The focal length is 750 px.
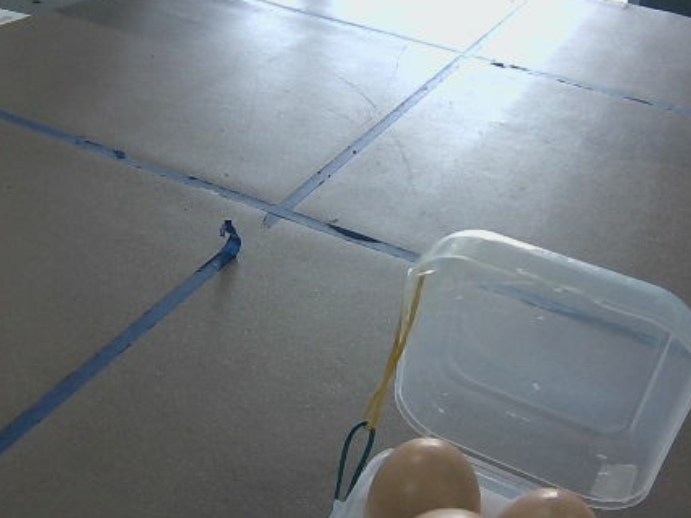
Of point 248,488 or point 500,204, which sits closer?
point 248,488

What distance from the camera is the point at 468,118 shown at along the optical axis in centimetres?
69.0

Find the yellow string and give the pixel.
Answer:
[395,348]

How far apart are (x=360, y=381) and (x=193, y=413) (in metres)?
0.085

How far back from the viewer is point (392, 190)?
0.567 meters

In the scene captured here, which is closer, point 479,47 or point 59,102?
point 59,102

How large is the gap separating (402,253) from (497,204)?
108 mm

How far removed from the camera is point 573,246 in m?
0.523

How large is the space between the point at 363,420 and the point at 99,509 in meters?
0.124

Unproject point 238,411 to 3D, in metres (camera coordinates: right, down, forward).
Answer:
(-0.051, 0.074, 0.371)

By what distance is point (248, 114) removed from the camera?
2.143 ft

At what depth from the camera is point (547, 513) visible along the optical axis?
26.0 centimetres

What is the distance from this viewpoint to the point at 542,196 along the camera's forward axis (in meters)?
0.579

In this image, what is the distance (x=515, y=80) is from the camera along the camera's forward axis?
31.00 inches

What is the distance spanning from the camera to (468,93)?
74.3 cm

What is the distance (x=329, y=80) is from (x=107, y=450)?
0.475 m

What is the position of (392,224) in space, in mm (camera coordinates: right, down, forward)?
(33, -24, 525)

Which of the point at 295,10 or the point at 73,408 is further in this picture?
the point at 295,10
